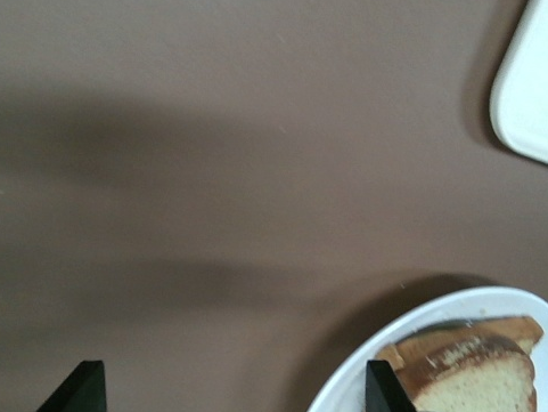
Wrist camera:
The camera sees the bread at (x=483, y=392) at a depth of 10 in.
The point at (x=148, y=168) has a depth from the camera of 8 in.
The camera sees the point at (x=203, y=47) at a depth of 8 in.
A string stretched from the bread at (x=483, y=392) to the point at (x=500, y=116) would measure 6 in.
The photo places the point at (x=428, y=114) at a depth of 10 in.
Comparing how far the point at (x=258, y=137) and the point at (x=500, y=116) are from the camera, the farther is the point at (x=500, y=116).
